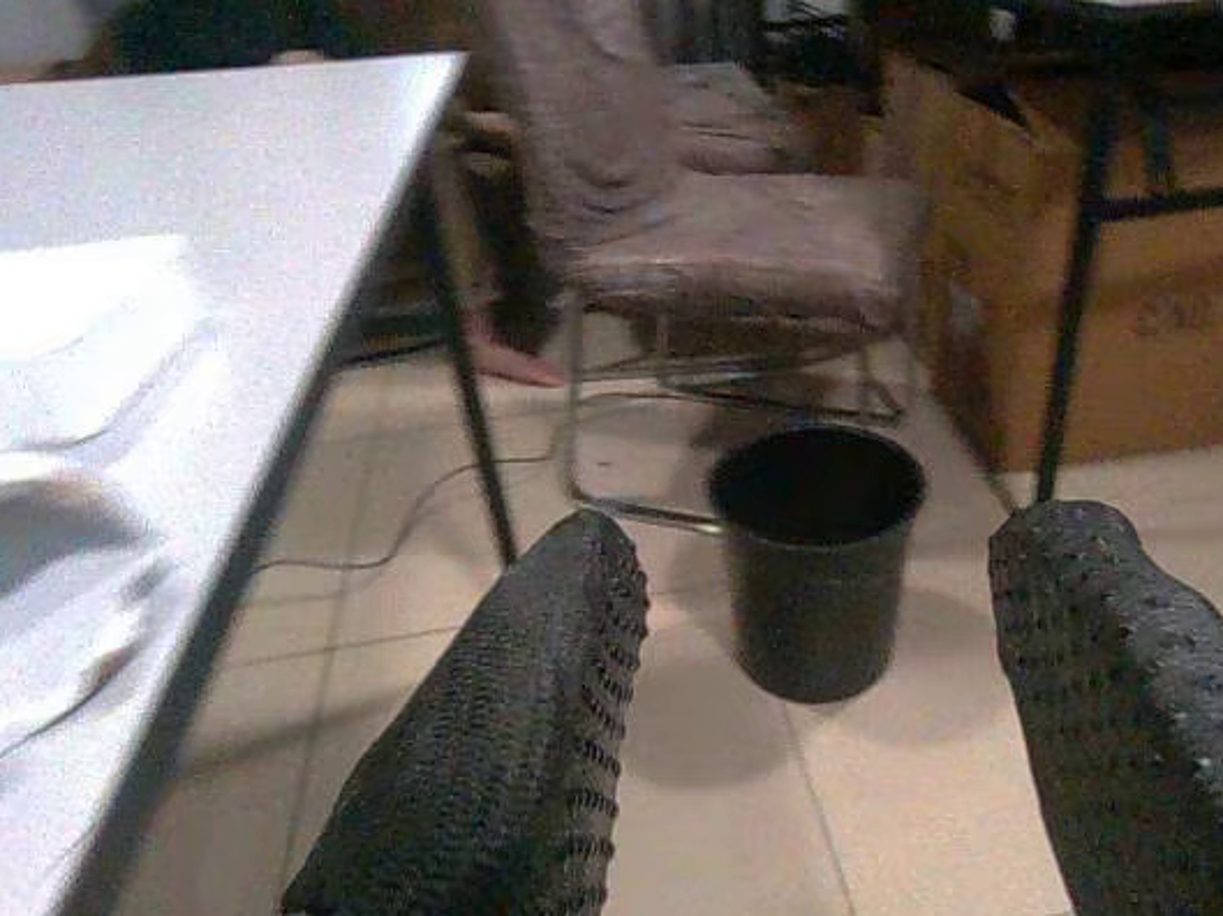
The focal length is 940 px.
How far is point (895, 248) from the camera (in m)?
1.185
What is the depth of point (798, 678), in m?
1.079
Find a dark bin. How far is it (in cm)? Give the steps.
Location: (831, 632)
Endpoints: (732, 579), (905, 548)
Apparent span = sqrt((905 - 732)**2 + (579 - 548)**2) = 176 px
Physical span ~ 19.1 cm
Depth = focal length * physical span / apparent span = 940 * 19.1 / 176 = 102.0 cm
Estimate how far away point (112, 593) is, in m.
0.236
